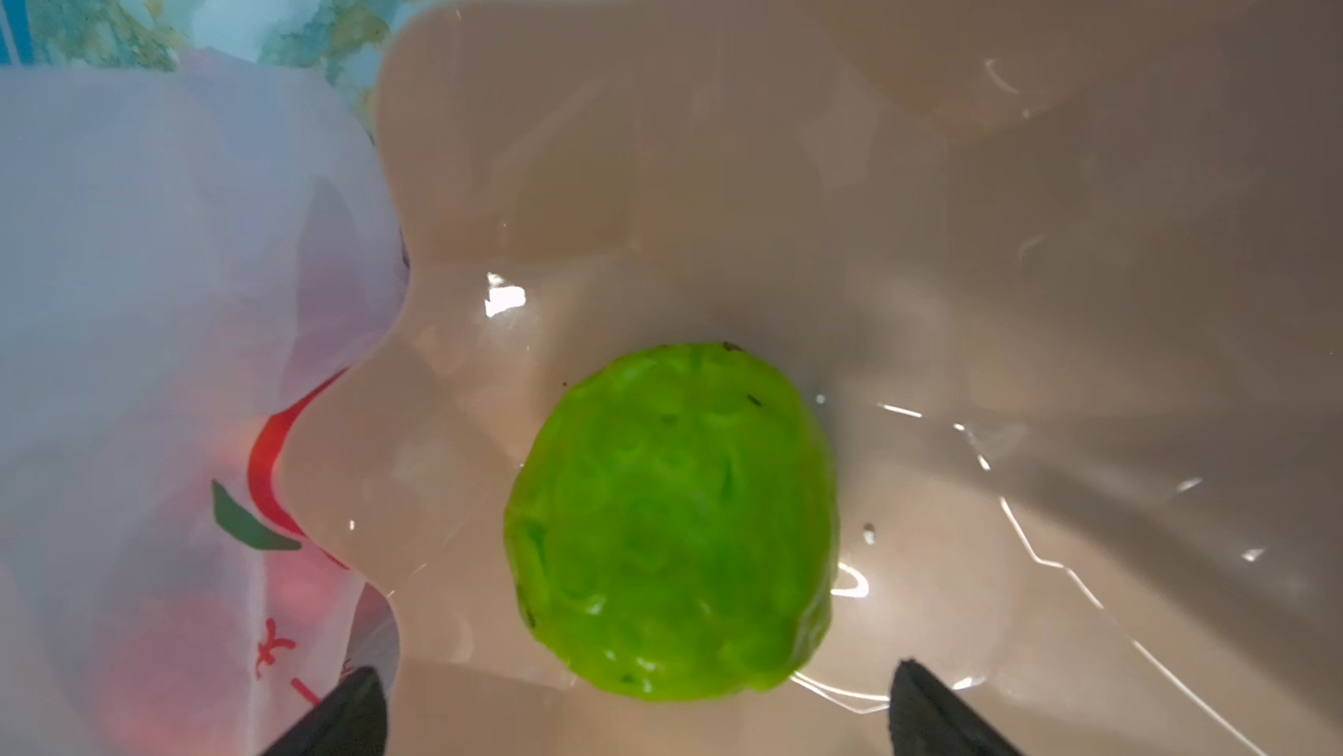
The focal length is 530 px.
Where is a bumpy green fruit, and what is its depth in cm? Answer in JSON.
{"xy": [672, 522], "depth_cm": 8.8}
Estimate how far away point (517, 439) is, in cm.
15.0
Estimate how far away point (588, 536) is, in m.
0.091
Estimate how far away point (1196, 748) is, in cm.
9.9
